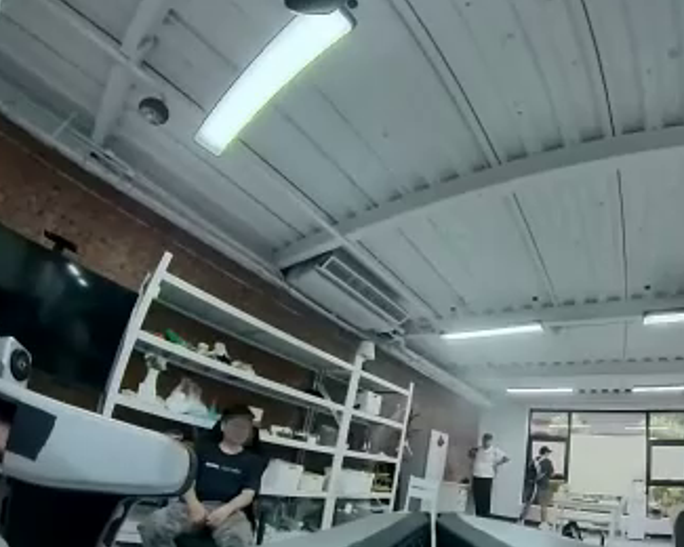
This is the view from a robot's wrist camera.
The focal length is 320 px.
1. Find a seated person and give the pixel.
(219, 489)
2. Estimate how far from the lens pixel (291, 224) is. (in feet) Round it. Write numbers in words.
eleven feet
3. How far does the camera sit from pixel (533, 198)? (in feet) Round it. Write numbers in words.
seven feet
